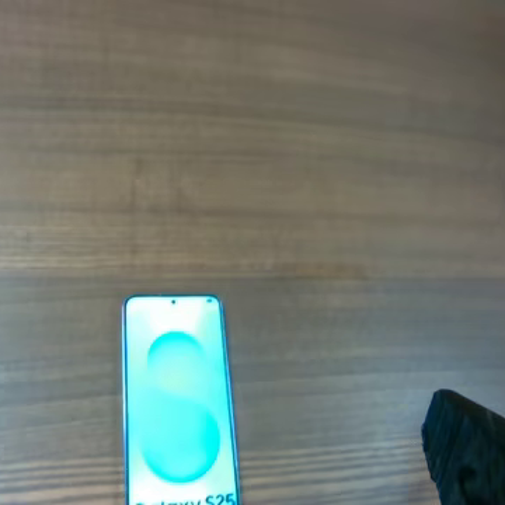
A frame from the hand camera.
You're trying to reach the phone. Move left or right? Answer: Left.
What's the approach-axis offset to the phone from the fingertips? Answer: 6 inches.
